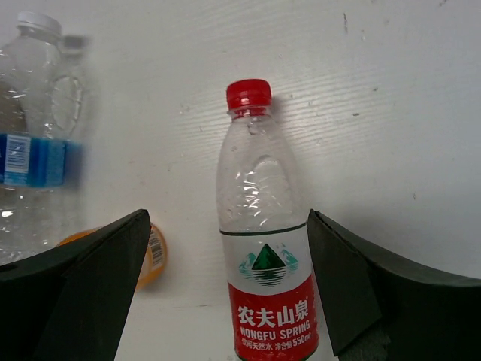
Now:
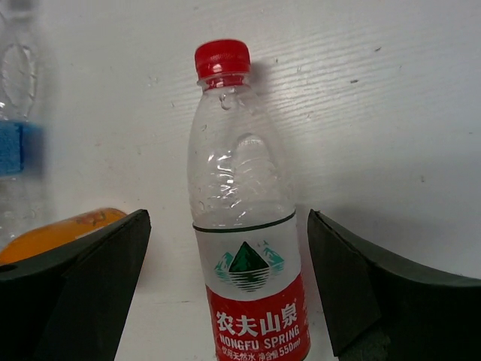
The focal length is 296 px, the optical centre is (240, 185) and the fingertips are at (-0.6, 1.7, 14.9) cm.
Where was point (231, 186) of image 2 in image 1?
[256, 197]
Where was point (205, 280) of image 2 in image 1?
[229, 279]
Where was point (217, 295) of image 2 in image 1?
[240, 291]
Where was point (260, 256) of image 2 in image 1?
[278, 256]
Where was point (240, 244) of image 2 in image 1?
[262, 246]
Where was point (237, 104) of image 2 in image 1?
[259, 130]
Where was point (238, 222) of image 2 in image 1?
[260, 227]
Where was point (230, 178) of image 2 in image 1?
[255, 190]
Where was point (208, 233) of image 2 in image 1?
[234, 236]
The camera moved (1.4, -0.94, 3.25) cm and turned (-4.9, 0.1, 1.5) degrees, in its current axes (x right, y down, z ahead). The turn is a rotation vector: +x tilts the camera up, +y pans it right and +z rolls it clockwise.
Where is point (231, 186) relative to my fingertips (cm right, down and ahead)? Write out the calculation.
Match in image 1: (256, 197)
Lens distortion: small
Without the rotation = (256, 197) rotated by (4.9, -0.1, -1.5) degrees = (255, 171)
Shift in x = 255 − 231 = 24 px
Pixels from centre = 255 − 240 = 15 px
Depth = (focal length × move right − pixels from centre × move ahead) ÷ shift = (296 × 1.4 − 15 × 3.25) ÷ 24 = (414.4 − 48.75) ÷ 24 = 365.65 ÷ 24 = 15.2 cm
Right of the camera = (x − centre x) × depth ÷ focal length = (231 − 240) × 15.2 ÷ 296 = -0.5 cm
Down from the camera = (y − centre y) × depth ÷ focal length = (186 − 185) × 15.2 ÷ 296 = 0.1 cm
From the fingertips = (right, down, depth) − fingertips = (-0.5, 0.1, 15.2) − (-0.6, 1.7, 14.9) = (0.1, -1.6, 0.3) cm
Between the fingers? maybe
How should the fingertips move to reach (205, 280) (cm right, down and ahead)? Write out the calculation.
Match in image 1: (229, 279)
Lens distortion: small
Without the rotation = (229, 279) rotated by (4.9, -0.1, -1.5) degrees = (231, 252)
Shift in y = 252 − 280 = -28 px
Pixels from centre = 252 − 185 = 67 px
Depth = (focal length × move down − pixels from centre × move ahead) ÷ shift = (296 × (-0.94) − 67 × 3.25) ÷ (-28) = (-278.24 − 217.75) ÷ (-28) = -495.99 ÷ (-28) = 17.7 cm
Right of the camera = (x − centre x) × depth ÷ focal length = (205 − 240) × 17.7 ÷ 296 = -2.1 cm
Down from the camera = (y − centre y) × depth ÷ focal length = (280 − 185) × 17.7 ÷ 296 = 5.7 cm
From the fingertips = (right, down, depth) − fingertips = (-2.1, 5.7, 17.7) − (-0.6, 1.7, 14.9) = (-1.5, 4.0, 2.8) cm
Between the fingers? no
